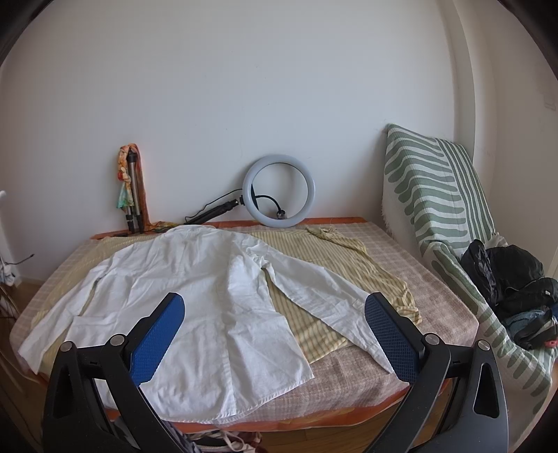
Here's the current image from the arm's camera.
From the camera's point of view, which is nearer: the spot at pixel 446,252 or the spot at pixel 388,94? The spot at pixel 446,252.
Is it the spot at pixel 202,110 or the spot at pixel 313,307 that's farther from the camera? The spot at pixel 202,110.
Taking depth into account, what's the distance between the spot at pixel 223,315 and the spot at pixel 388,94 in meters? 0.893 meters.
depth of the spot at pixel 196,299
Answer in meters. 0.367 meters.
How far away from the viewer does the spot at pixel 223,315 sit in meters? 0.331 meters.
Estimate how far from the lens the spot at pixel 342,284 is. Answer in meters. 0.391 meters.
